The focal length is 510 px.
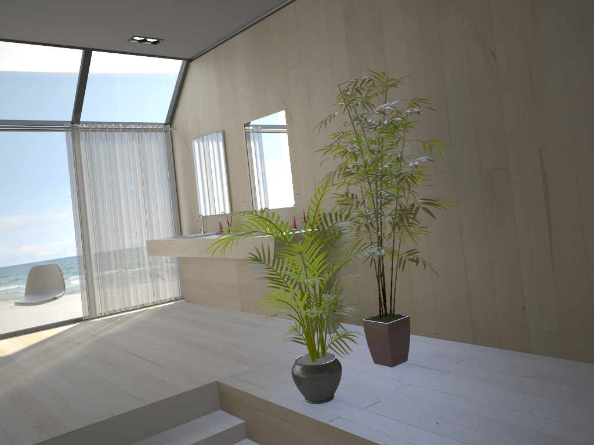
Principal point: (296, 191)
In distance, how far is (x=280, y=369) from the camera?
3168mm

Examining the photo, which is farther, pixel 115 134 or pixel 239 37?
pixel 115 134

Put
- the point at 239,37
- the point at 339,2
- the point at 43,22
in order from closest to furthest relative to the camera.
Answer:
the point at 339,2 < the point at 43,22 < the point at 239,37

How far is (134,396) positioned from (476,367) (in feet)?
6.37

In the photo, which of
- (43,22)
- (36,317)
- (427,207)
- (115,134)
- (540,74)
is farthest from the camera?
(36,317)

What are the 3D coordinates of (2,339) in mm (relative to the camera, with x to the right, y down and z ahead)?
(-2834, 1428, 4944)

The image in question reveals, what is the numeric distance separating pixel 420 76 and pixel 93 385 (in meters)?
2.91

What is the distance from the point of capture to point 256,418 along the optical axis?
277 centimetres

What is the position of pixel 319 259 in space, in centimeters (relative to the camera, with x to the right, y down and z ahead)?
(11, 34, 255)

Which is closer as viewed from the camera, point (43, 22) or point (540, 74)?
point (540, 74)

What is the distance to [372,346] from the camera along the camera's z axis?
3.07 meters

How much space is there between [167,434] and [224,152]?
121 inches

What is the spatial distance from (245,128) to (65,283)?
11.8 m

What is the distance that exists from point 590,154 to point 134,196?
4.65m

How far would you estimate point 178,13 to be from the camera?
14.6 ft

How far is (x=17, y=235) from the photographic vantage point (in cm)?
1413

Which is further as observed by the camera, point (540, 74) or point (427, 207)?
point (427, 207)

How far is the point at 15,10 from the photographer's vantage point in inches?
159

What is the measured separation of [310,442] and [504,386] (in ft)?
3.25

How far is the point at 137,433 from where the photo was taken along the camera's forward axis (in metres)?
2.75

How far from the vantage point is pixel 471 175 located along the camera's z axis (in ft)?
10.5

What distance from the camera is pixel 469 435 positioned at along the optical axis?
2078mm

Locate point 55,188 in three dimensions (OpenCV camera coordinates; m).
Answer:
(-6.90, -0.11, 14.70)
